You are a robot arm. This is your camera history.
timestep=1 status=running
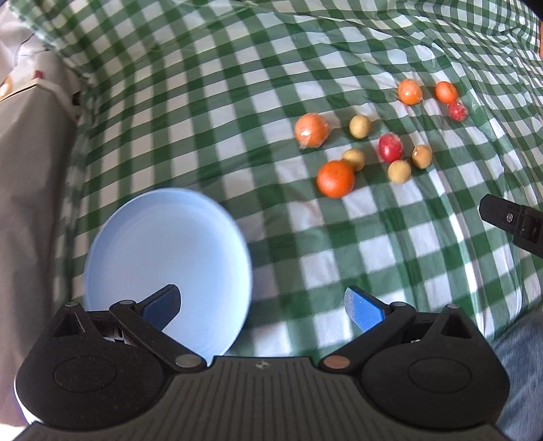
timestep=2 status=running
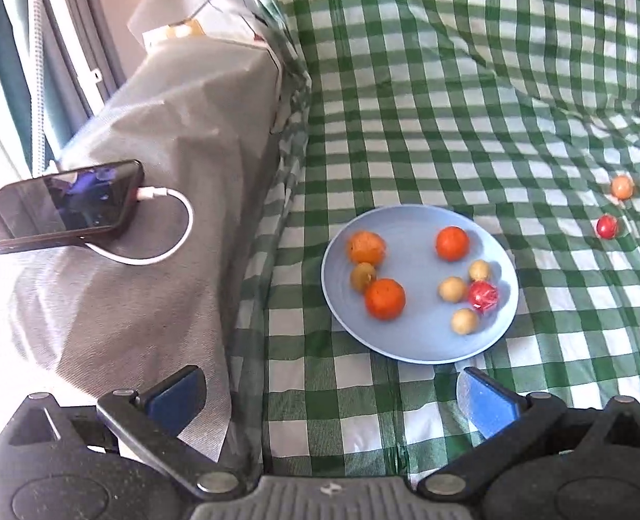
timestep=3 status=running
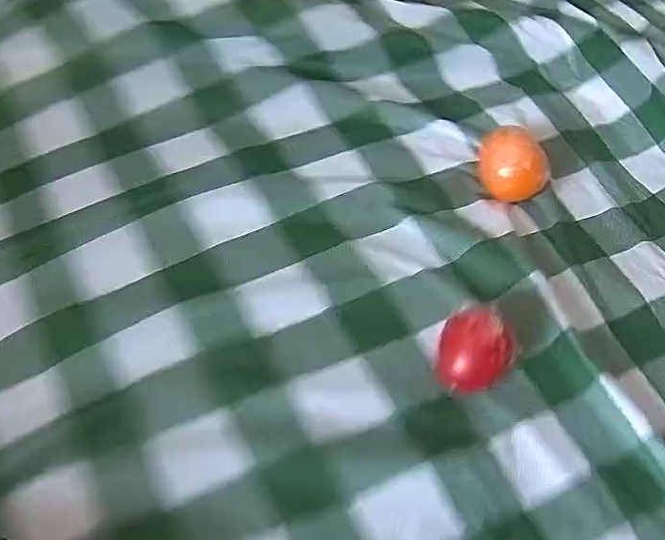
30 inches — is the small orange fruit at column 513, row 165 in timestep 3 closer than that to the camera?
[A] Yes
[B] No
[A]
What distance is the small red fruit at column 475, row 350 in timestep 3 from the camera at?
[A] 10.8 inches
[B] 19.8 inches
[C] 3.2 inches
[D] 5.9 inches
[A]
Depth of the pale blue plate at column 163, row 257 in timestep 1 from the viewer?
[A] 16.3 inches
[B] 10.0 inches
[B]
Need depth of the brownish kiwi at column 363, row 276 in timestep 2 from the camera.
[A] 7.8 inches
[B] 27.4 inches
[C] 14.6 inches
[C]
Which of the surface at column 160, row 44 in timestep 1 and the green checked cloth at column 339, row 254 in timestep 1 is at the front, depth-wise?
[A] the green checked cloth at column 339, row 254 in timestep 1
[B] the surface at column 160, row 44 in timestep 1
[A]
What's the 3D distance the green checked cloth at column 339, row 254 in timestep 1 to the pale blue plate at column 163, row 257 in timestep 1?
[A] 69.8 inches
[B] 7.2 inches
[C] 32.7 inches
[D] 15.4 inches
[B]
